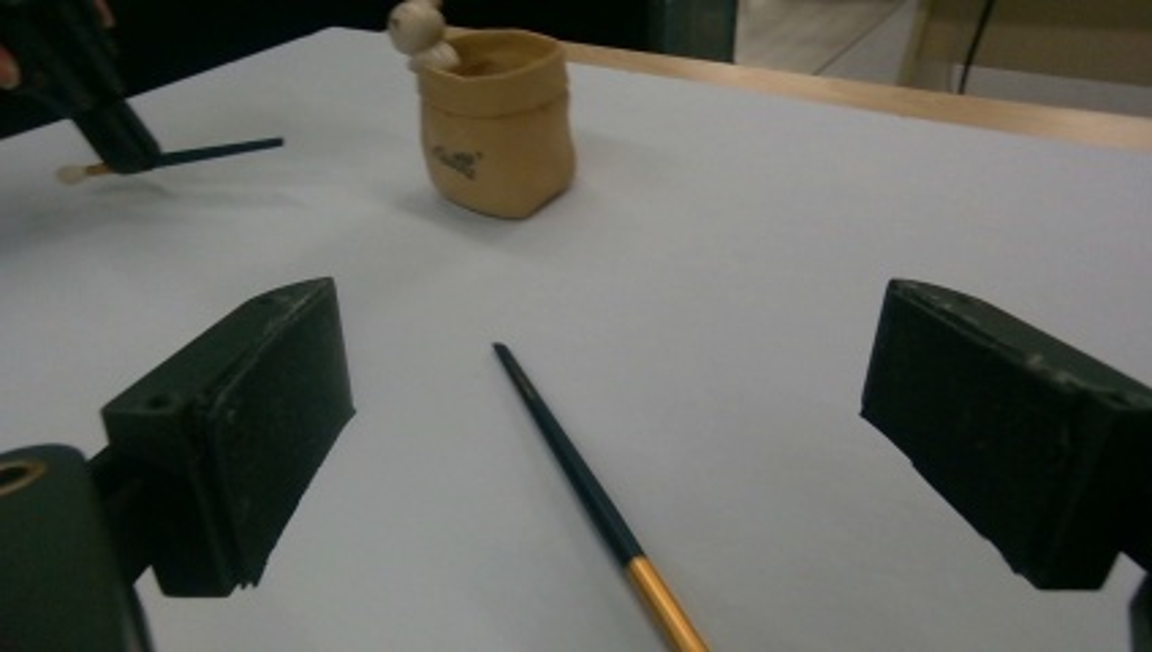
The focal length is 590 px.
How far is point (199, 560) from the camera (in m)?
0.064
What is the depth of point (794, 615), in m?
0.153
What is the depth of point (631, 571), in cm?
16.2
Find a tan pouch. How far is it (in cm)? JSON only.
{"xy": [493, 101], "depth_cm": 27.2}
